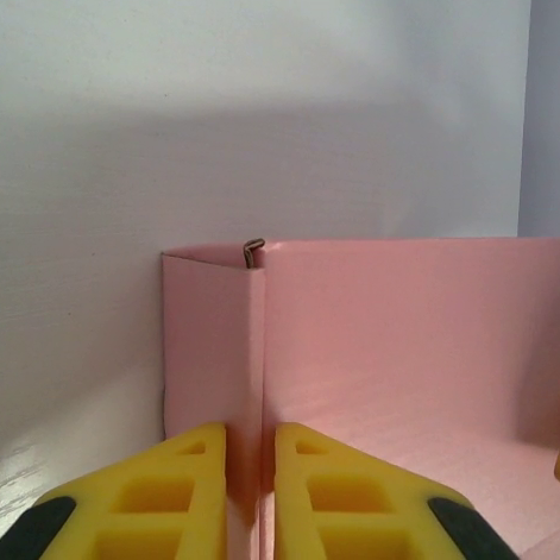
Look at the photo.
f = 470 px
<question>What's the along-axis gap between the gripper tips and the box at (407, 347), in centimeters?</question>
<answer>1.8 centimeters.</answer>
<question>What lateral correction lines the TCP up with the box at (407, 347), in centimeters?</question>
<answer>3.3 centimeters to the right.</answer>
